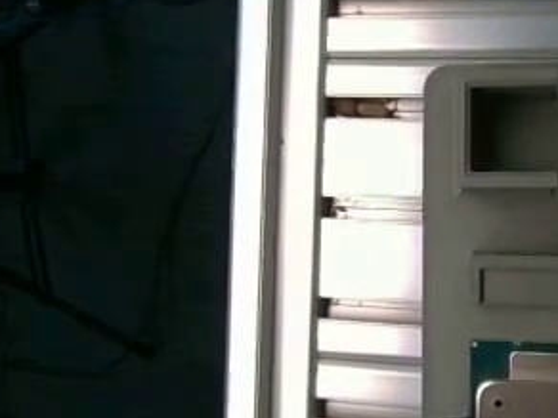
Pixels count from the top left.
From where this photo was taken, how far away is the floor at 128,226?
Around 118.7 centimeters
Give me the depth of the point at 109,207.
Around 119.5 centimeters
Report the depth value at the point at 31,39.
Around 124.0 centimeters
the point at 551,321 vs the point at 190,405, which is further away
The point at 190,405
